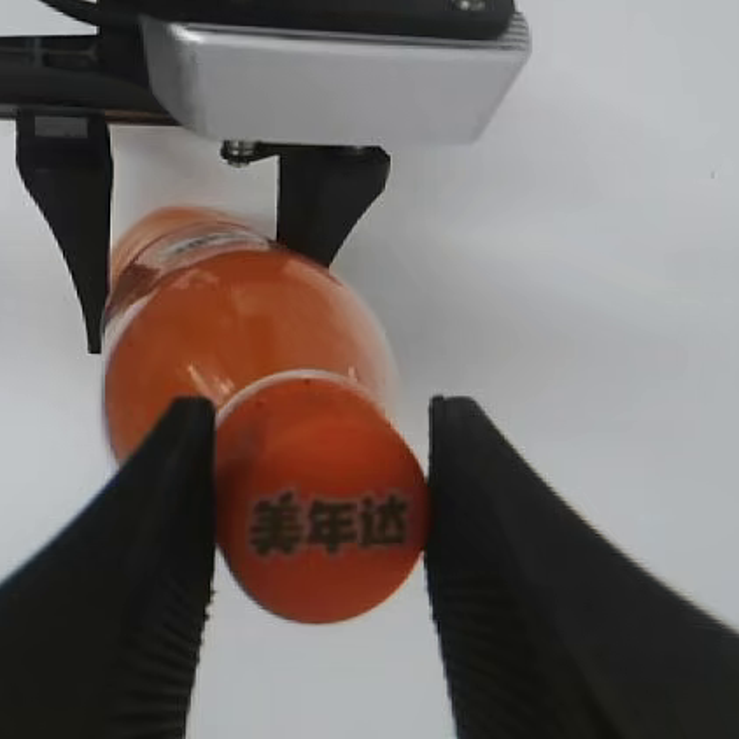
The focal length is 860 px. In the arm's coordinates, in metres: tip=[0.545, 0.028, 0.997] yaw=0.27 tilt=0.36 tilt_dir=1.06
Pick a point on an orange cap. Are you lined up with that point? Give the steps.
Orange cap: at (321, 519)
Going straight down, the gripper lands at: (325, 466)
Gap right in the image ≈ -0.004 m
Gap up in the image ≈ -0.002 m
Image right, in the arm's axes = (cos(yaw), sin(yaw)) = (cos(0.27), sin(0.27)) = (0.964, 0.267)
Image up, in the arm's axes = (-sin(yaw), cos(yaw)) = (-0.267, 0.964)
Move = gap right × image right + gap up × image up = -0.004 × (0.964, 0.267) + (-0.002) × (-0.267, 0.964) = (-0.003, -0.003) m
Goal = tip + move = (0.545, 0.028) + (-0.003, -0.003) = (0.542, 0.025) m
Distance to move = √((-0.003)² + (-0.003)²) = 0.004 m
Lined up (within 0.02 m)? 0.004 < 0.02, so yes
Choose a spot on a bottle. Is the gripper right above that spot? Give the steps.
Bottle: at (228, 328)
Going straight down, the gripper lands at: (325, 466)
Gap right in the image ≈ -0.007 m
Gap up in the image ≈ 0.012 m
Image right, in the arm's axes = (cos(yaw), sin(yaw)) = (cos(0.27), sin(0.27)) = (0.964, 0.267)
Image up, in the arm's axes = (-sin(yaw), cos(yaw)) = (-0.267, 0.964)
Move = gap right × image right + gap up × image up = -0.007 × (0.964, 0.267) + 0.012 × (-0.267, 0.964) = (-0.010, 0.010) m
Goal = tip + move = (0.545, 0.028) + (-0.010, 0.010) = (0.535, 0.038) m
Distance to move = √((-0.010)² + 0.010²) = 0.014 m
Lined up (within 0.02 m)? 0.014 < 0.02, so yes
